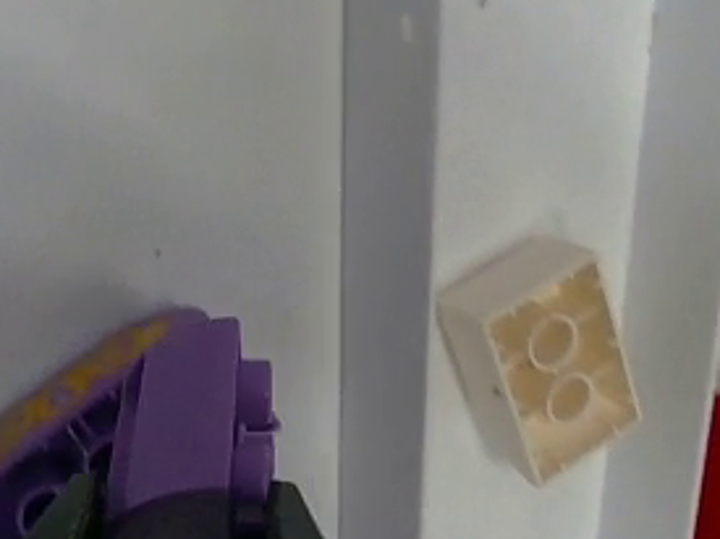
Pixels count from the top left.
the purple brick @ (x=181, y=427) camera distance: 14.2 cm
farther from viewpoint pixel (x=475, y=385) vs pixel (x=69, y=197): pixel (x=475, y=385)
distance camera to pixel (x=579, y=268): 23.1 cm
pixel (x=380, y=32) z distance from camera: 21.4 cm
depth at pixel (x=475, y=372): 24.1 cm
